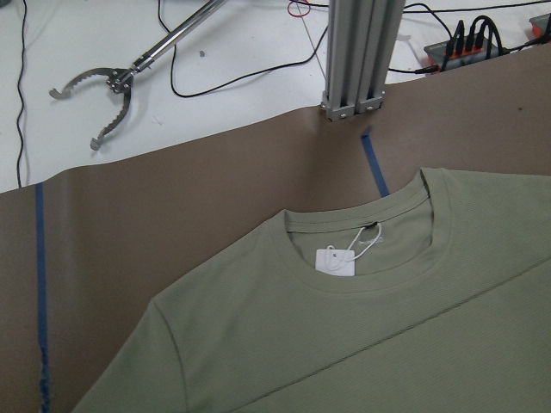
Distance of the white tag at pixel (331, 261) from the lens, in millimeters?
Approx. 425 millimeters.
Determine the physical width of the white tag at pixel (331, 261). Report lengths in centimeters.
Approx. 2.7 centimeters.
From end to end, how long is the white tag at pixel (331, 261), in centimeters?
Approx. 4.1 centimeters.
